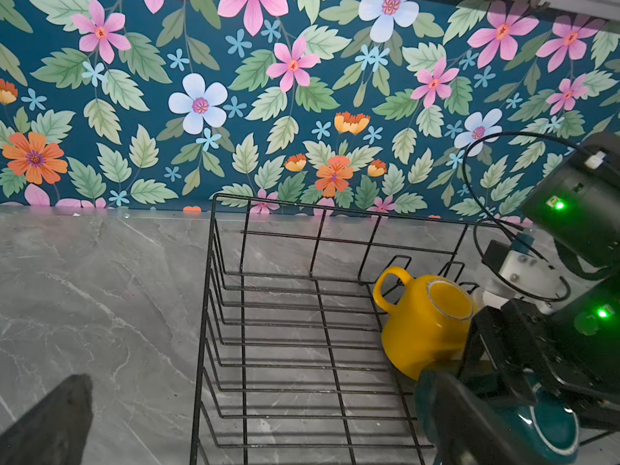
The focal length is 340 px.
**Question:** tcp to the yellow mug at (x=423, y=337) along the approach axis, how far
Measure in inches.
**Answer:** 8.4 inches.

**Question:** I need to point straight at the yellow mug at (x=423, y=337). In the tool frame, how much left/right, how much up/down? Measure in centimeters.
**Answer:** Right 18.3 centimeters, then down 21.2 centimeters.

